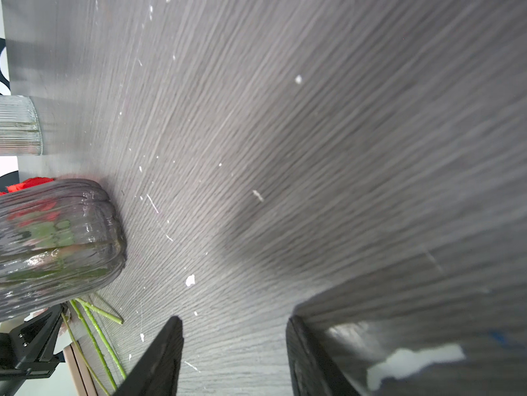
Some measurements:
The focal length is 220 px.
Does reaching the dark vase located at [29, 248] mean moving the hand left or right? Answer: left
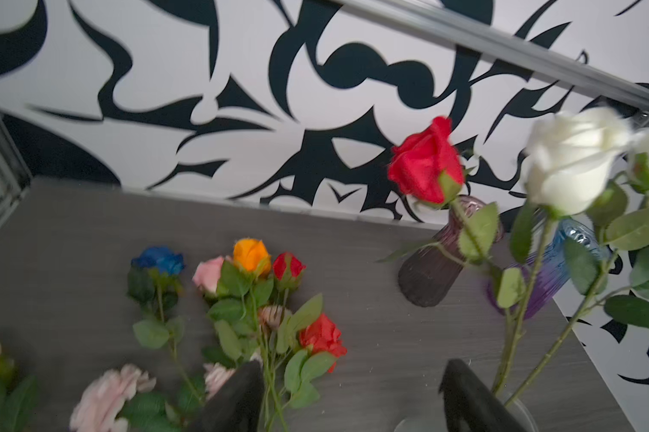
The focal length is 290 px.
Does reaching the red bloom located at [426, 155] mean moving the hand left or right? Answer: right
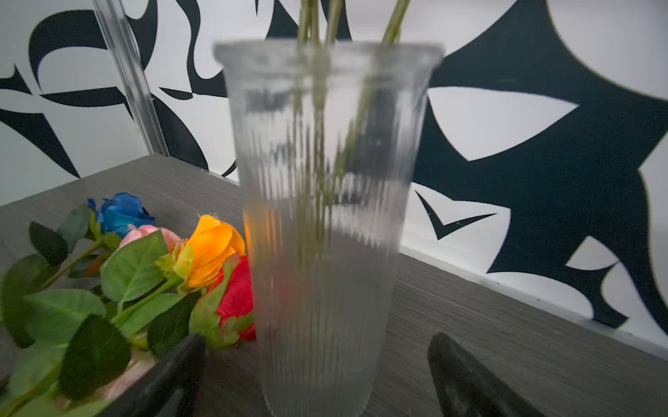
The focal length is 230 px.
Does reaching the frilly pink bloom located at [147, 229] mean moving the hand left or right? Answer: left
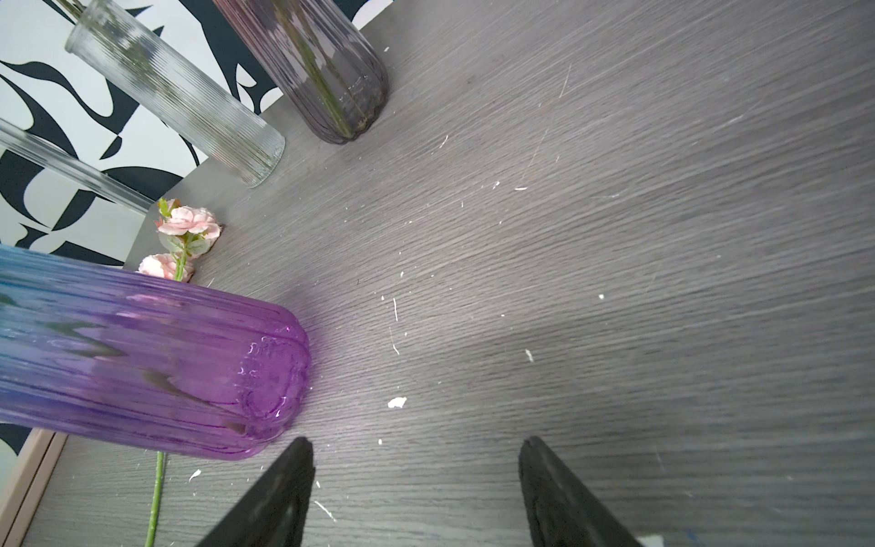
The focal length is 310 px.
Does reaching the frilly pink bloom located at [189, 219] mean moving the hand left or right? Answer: left
